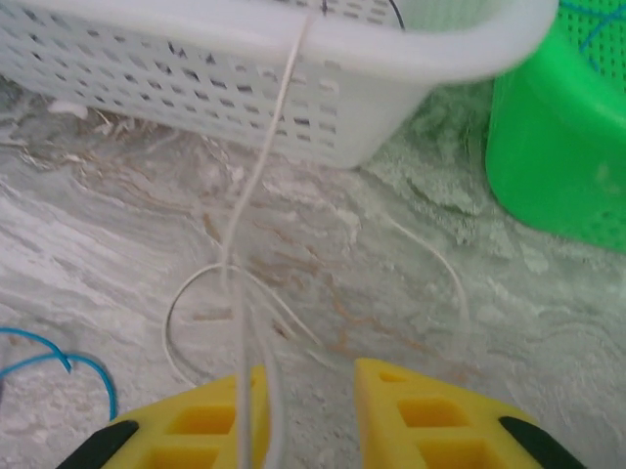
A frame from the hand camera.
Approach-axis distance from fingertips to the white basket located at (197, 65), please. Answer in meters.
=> 0.072 m
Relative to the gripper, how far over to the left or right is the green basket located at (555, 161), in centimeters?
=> 8.3 cm to the right
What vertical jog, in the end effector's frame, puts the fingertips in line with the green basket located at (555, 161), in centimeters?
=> 3.9 cm up
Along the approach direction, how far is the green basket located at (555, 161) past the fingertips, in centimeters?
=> 6.1 cm
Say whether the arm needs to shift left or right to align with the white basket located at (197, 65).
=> Left
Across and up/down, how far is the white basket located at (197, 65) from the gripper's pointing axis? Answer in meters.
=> 0.041 m to the left and 0.069 m up
